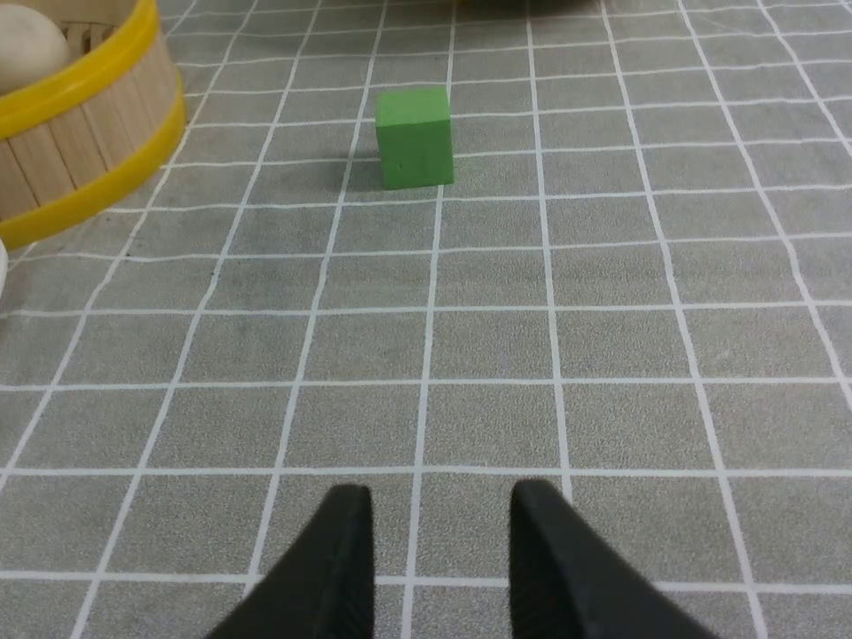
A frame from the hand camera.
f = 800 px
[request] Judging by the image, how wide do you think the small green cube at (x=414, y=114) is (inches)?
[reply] About 1.3 inches, judging by the image.
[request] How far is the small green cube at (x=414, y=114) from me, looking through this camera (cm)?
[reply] The small green cube at (x=414, y=114) sits about 37.3 centimetres away.
